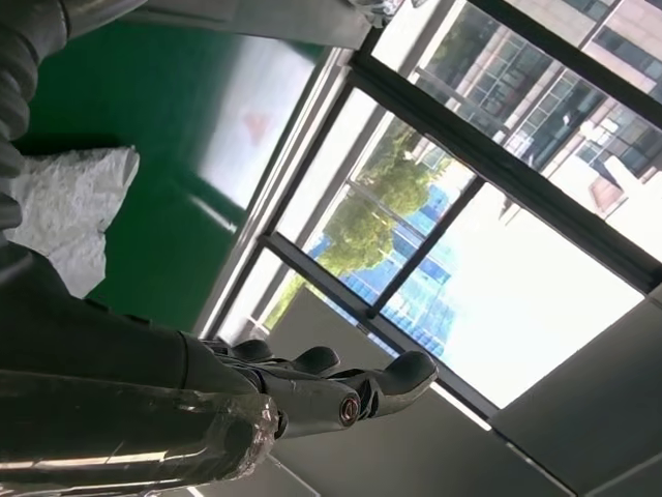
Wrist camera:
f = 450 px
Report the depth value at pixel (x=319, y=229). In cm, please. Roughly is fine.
297 centimeters
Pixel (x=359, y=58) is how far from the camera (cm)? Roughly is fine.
254 centimeters
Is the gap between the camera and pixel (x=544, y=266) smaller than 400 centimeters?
Yes
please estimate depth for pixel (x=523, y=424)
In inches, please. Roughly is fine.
105 inches
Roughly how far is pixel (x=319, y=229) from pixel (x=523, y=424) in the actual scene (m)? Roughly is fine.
1.73 meters
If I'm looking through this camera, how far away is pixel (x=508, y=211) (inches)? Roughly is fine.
98 inches
